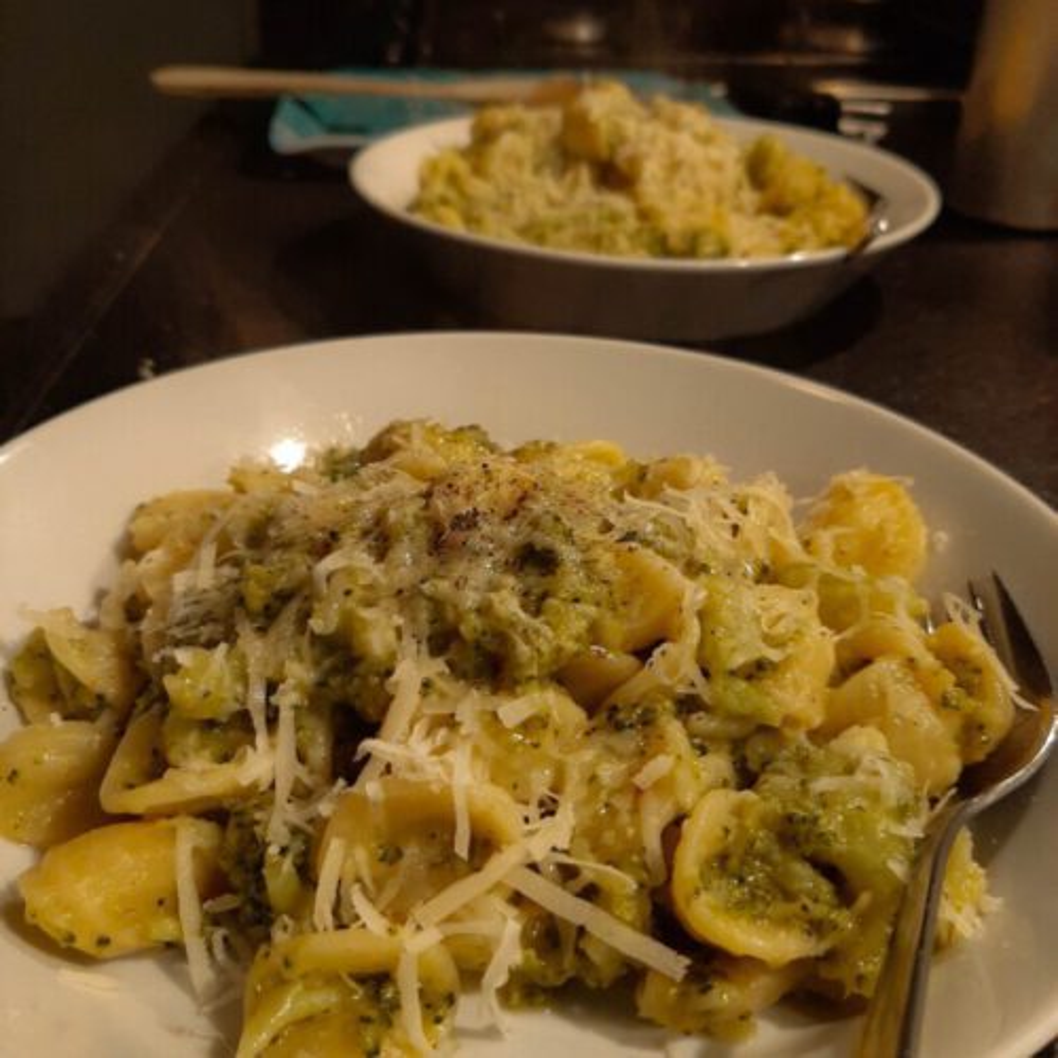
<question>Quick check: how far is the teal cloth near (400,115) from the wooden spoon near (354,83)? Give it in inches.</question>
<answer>I get 2.2 inches.</answer>
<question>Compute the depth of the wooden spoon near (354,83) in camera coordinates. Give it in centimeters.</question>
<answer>The wooden spoon near (354,83) sits about 89.6 centimeters away.</answer>
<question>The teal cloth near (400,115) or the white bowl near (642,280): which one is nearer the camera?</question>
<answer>The white bowl is in front.</answer>
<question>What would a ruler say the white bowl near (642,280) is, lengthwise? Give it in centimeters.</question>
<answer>I make the white bowl near (642,280) about 20.6 centimeters.</answer>
